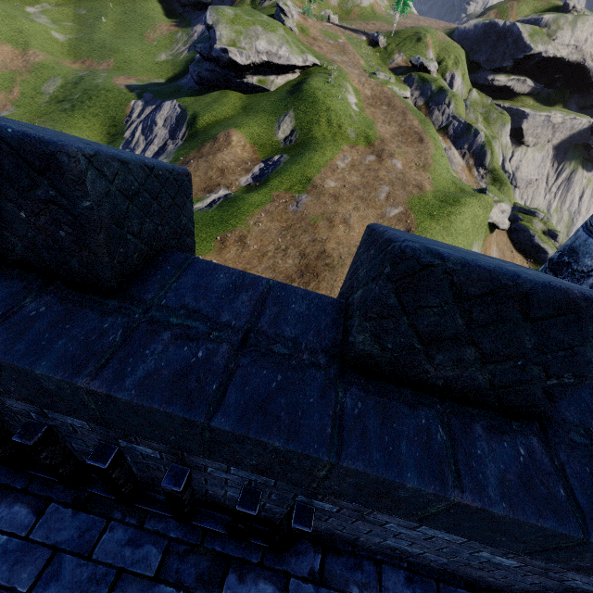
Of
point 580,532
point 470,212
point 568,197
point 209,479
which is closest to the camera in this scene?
point 580,532

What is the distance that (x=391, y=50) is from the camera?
162 ft

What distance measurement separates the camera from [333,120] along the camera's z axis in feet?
104

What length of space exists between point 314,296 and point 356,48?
59.8m

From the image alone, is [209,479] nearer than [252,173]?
Yes

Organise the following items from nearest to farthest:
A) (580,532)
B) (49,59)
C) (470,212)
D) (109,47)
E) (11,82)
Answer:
(580,532) < (470,212) < (11,82) < (49,59) < (109,47)

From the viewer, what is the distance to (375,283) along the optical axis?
5.42 ft

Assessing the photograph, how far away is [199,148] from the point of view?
3164cm

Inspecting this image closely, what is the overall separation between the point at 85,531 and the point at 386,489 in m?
2.50

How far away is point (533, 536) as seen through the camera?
167 cm

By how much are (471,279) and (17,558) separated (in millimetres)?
3696

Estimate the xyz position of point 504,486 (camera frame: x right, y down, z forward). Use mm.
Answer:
(1163, 1065, 1658)

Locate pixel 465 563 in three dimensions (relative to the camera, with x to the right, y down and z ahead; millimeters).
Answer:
(1319, 2085, 2312)

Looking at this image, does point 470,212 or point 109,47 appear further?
point 109,47

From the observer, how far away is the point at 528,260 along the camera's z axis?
114 feet

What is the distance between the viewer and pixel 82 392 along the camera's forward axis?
1661 mm

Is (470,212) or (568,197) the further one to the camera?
(568,197)

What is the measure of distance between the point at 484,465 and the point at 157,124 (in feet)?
151

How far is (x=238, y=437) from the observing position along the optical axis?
1.62 m

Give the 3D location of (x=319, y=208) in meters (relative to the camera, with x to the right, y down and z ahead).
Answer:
(1.87, -7.21, 24.42)

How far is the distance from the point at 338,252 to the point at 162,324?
786 inches

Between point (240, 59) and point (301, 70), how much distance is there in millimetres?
8746

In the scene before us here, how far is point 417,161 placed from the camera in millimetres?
30656
